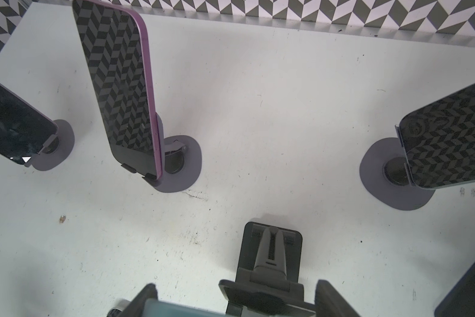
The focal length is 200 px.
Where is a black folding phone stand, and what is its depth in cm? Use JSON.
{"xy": [444, 150], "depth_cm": 17.0}
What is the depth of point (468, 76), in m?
0.27
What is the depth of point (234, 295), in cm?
14.1
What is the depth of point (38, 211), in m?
0.31
